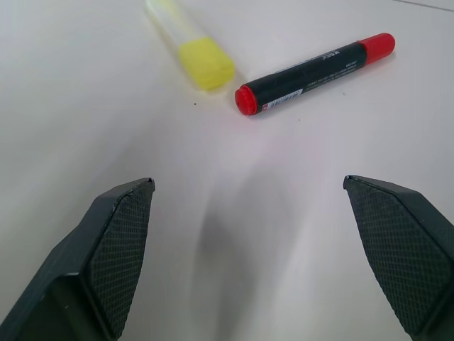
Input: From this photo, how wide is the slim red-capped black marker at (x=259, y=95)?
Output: Around 1.7 centimeters
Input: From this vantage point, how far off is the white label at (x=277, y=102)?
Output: Around 16.3 centimeters
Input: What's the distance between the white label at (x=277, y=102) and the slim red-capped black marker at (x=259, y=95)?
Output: Around 1.4 centimeters
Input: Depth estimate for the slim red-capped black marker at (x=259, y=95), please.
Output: Around 15.4 centimeters
